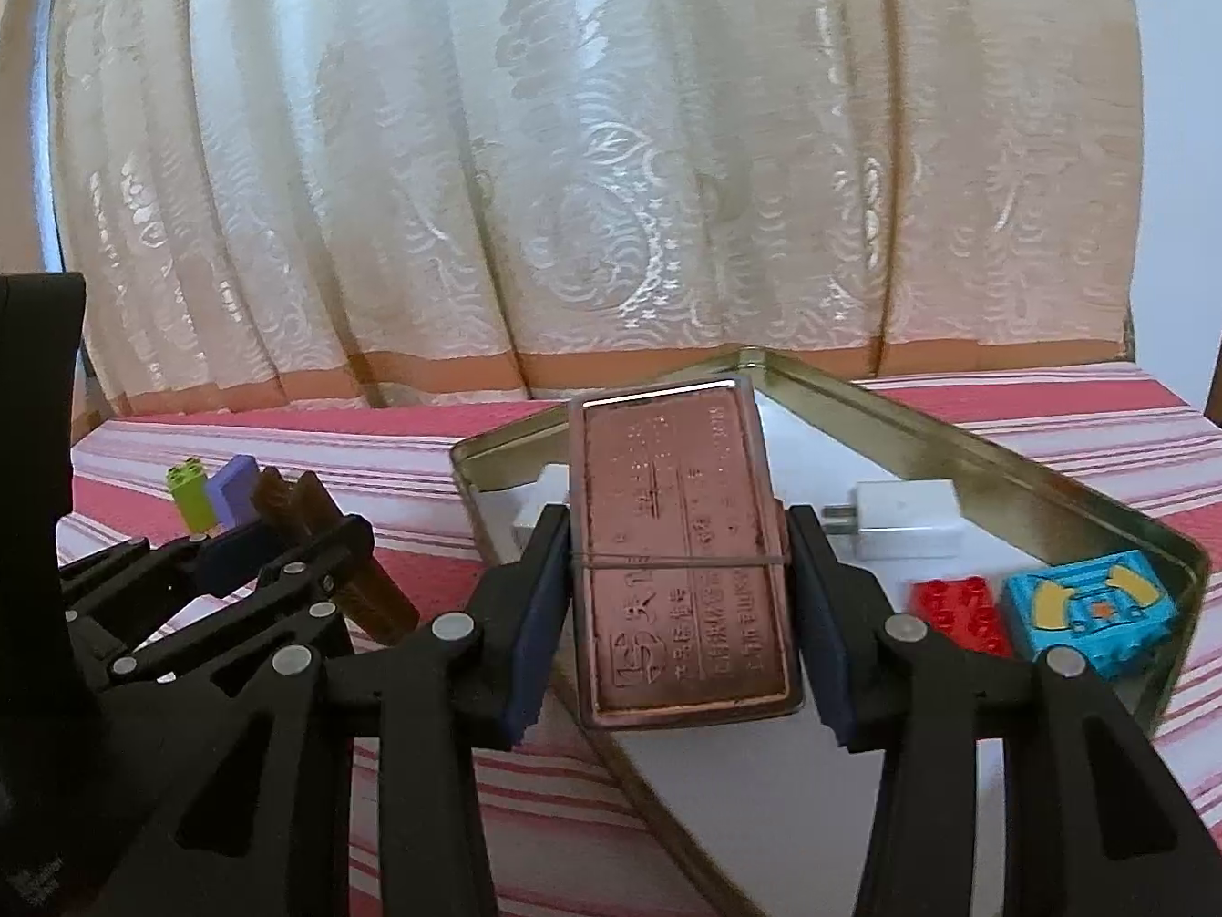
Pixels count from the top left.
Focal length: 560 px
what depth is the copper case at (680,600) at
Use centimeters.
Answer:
approximately 10.0 centimeters
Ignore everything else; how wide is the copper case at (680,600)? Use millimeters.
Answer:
approximately 42 millimeters
